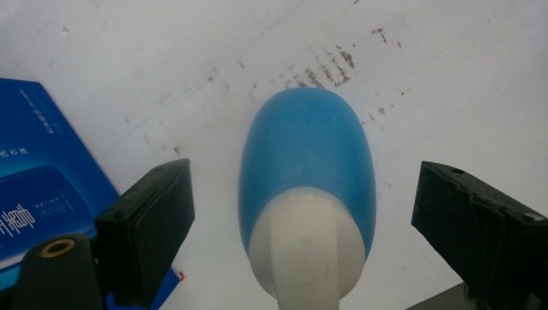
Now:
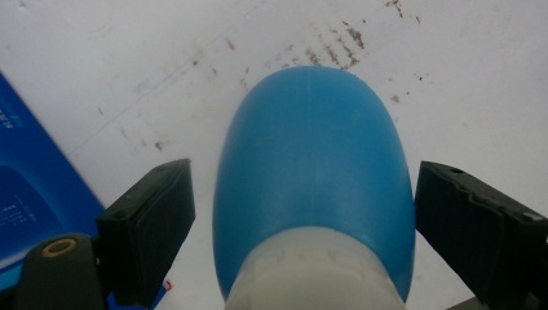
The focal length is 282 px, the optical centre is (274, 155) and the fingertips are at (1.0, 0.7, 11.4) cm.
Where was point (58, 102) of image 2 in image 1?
[90, 112]
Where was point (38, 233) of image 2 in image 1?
[76, 222]
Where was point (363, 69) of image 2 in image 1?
[354, 85]
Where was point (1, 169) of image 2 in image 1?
[46, 168]
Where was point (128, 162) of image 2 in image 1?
[149, 164]
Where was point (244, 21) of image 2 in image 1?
[253, 44]
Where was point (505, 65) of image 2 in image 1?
[473, 82]
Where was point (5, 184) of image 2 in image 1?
[50, 179]
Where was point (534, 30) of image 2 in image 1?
[495, 54]
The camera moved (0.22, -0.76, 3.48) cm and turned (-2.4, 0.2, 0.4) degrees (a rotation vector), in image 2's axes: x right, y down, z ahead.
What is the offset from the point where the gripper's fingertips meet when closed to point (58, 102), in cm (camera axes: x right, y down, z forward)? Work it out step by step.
In image 1: (90, 112)
Lens distortion: small
With the camera's turn undone = (90, 112) rotated by (2.4, -0.2, -0.4) degrees = (87, 101)
Disparity in x = 87 − 58 = 29 px
Pixels from centre = 87 − 274 = -187 px
Depth = (focal length × move right − pixels from centre × move ahead) ÷ disparity = (282 × 0.22 − (-187) × 3.48) ÷ 29 = (62.04 − (-650.76)) ÷ 29 = 712.8 ÷ 29 = 24.6 cm
Right of the camera ≈ -19.1 cm
Down from the camera ≈ -4.7 cm
Offset = (right, down, depth) − fingertips = (-19.1, -4.7, 24.6) − (1.0, 0.7, 11.4) = (-20.1, -5.4, 13.2) cm
If I closed now, would that point be between the fingertips? no
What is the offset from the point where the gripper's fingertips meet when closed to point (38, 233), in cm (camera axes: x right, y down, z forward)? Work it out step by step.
In image 1: (76, 222)
Lens distortion: small
With the camera's turn undone = (76, 222) rotated by (2.4, -0.2, -0.4) degrees = (77, 211)
Disparity in x = 77 − 38 = 39 px
Pixels from centre = 77 − 274 = -197 px
Depth = (focal length × move right − pixels from centre × move ahead) ÷ disparity = (282 × 0.22 − (-197) × 3.48) ÷ 39 = (62.04 − (-685.56)) ÷ 39 = 747.6 ÷ 39 = 19.2 cm
Right of the camera ≈ -16.3 cm
Down from the camera ≈ 5.4 cm
Offset = (right, down, depth) − fingertips = (-16.3, 5.4, 19.2) − (1.0, 0.7, 11.4) = (-17.3, 4.7, 7.8) cm
If I closed now, would that point be between the fingertips? no
